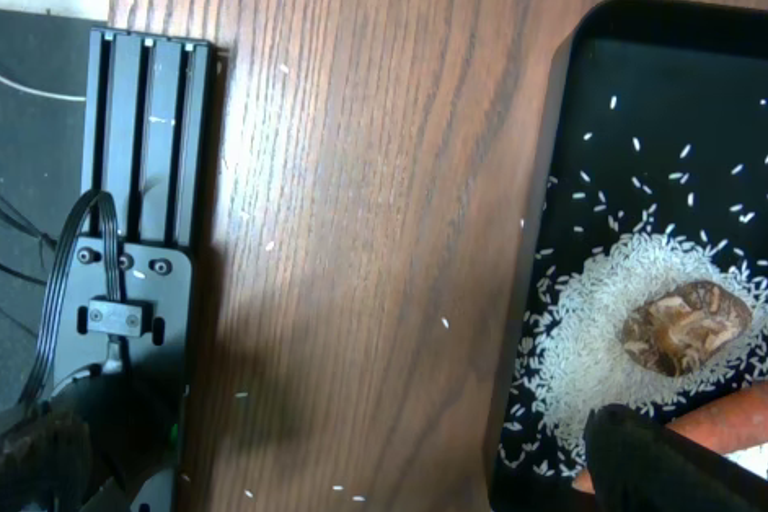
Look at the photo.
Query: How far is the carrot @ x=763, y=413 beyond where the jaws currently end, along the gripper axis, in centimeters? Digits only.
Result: 14.2
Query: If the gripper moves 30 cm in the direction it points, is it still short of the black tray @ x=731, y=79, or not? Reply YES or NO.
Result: NO
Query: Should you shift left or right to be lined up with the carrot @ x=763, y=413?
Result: right
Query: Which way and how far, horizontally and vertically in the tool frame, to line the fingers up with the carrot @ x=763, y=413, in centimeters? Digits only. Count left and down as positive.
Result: [-22.7, 12.9]
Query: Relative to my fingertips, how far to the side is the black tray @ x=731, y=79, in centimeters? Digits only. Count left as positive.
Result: -20.4
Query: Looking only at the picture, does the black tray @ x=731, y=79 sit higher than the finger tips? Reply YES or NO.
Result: YES
